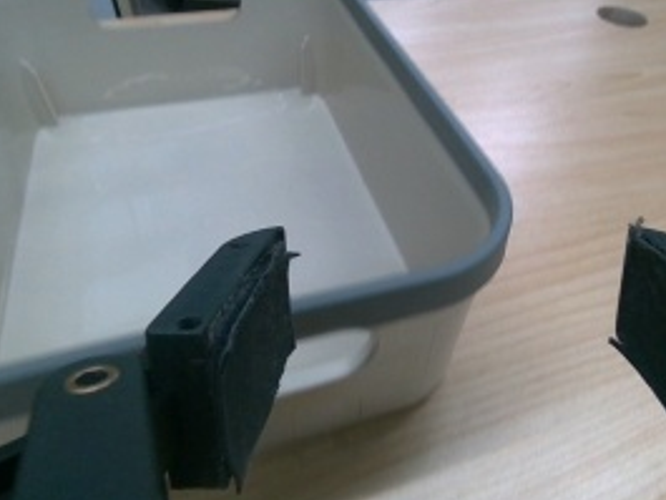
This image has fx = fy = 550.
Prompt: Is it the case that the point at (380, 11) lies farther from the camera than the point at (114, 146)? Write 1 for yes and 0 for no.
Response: 1

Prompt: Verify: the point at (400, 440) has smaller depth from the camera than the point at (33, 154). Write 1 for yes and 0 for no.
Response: 1

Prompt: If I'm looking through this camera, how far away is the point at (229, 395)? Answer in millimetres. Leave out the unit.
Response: 73

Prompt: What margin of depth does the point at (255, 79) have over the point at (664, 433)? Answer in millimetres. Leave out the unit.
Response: 168

